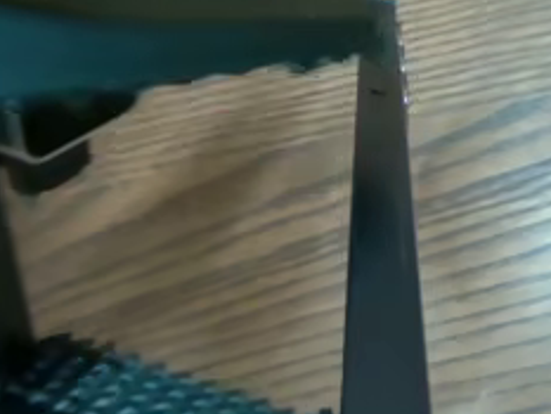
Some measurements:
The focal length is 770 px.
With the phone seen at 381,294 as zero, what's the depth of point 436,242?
0.197m behind.
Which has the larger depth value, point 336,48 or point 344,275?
Point 344,275, it's more distant.
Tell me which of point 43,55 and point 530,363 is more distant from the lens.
Point 530,363 is the farther one.
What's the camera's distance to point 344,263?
Close to 0.297m.
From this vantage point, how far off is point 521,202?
The depth is 0.274m.
